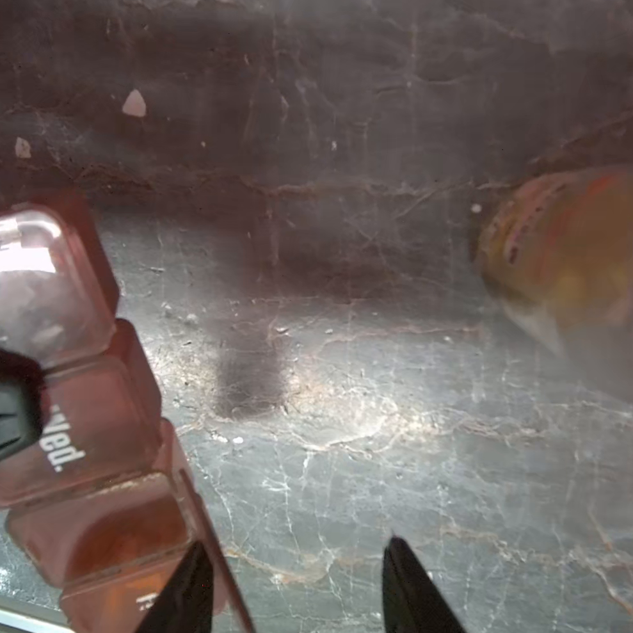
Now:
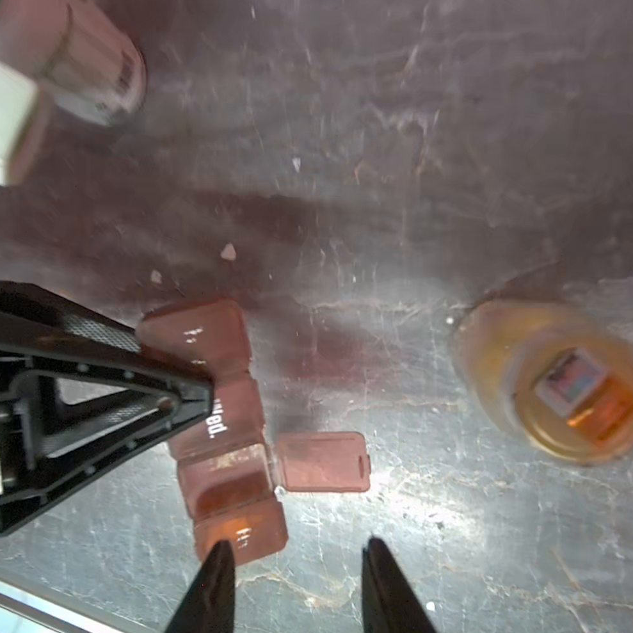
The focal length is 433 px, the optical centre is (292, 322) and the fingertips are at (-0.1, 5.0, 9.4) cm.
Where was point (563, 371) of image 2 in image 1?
out of view
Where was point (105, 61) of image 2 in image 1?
out of view
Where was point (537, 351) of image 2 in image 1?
out of view
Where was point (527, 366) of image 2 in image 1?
out of view
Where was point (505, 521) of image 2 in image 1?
[530, 476]
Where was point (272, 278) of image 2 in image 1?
[206, 147]
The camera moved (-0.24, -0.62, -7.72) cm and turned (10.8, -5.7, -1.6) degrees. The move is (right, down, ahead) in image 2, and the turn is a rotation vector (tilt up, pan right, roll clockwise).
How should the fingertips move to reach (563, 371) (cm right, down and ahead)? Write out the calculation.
Match in image 1: out of view, so can't triangulate
Depth by eye ≈ 12.8 cm
Right of the camera = (x − centre x) × depth ÷ focal length = (563 − 292) × 12.8 ÷ 433 = 8.0 cm
Down from the camera = (y − centre y) × depth ÷ focal length = (371 − 322) × 12.8 ÷ 433 = 1.4 cm
Offset = (right, down, depth) − fingertips = (8.0, 1.4, 12.8) − (-0.1, 5.0, 9.4) = (8.1, -3.6, 3.4) cm
Between the fingers? no
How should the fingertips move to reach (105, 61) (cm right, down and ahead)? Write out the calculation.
Match in image 1: out of view, so can't triangulate
Depth by eye ≈ 21.5 cm
Right of the camera ≈ -9.3 cm
Down from the camera ≈ -12.2 cm
Offset = (right, down, depth) − fingertips = (-9.3, -12.2, 21.5) − (-0.1, 5.0, 9.4) = (-9.2, -17.2, 12.1) cm
Between the fingers? no
